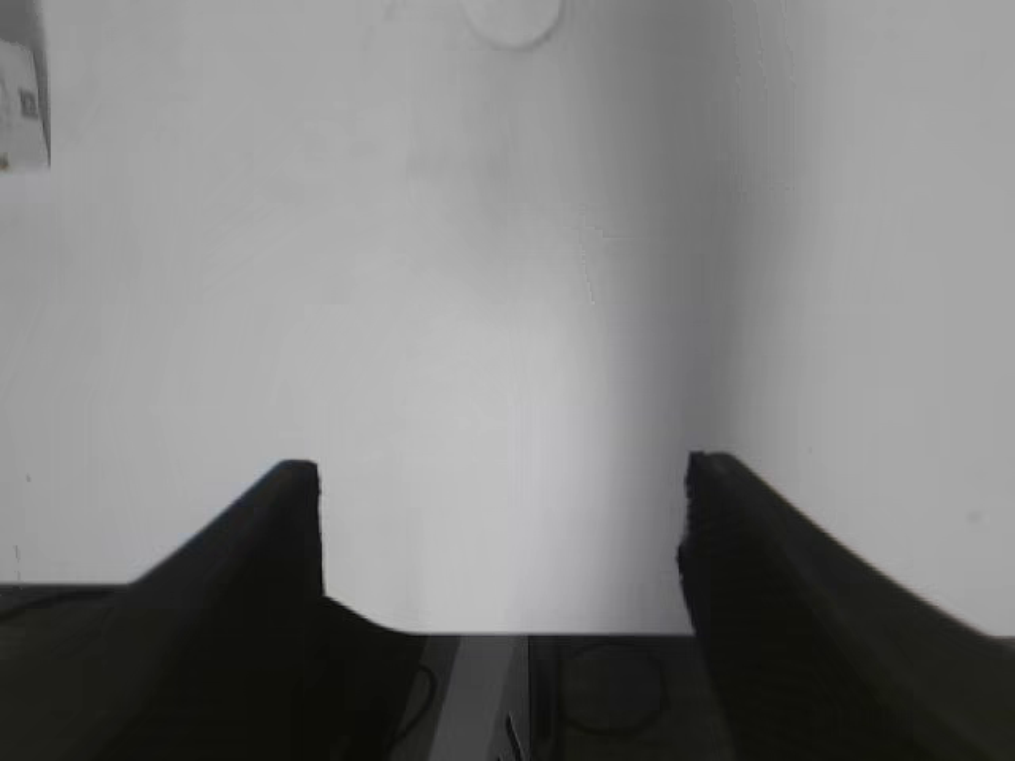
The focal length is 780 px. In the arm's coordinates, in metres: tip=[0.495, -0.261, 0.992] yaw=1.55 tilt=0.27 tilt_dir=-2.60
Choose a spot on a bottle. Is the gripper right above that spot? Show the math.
Bottle: at (24, 103)
Spot straight below the gripper: (567, 313)
Offset right in the image: about -0.229 m
Offset up in the image: about 0.085 m
Image right, in the arm's axes = (cos(yaw), sin(yaw)) = (cos(1.55), sin(1.55)) = (0.021, 1.000)
Image up, in the arm's axes = (-sin(yaw), cos(yaw)) = (-1.000, 0.021)
Move = offset right * image right + offset up * image up = -0.229 * (0.021, 1.000) + 0.085 * (-1.000, 0.021) = (-0.090, -0.227) m
Target = tip + move = (0.495, -0.261) + (-0.090, -0.227) = (0.405, -0.488) m
Distance to move = sqrt((-0.090)^2 + (-0.227)^2) = 0.244 m
Lined up (within 0.02 m)? 0.244 >= 0.02, so no
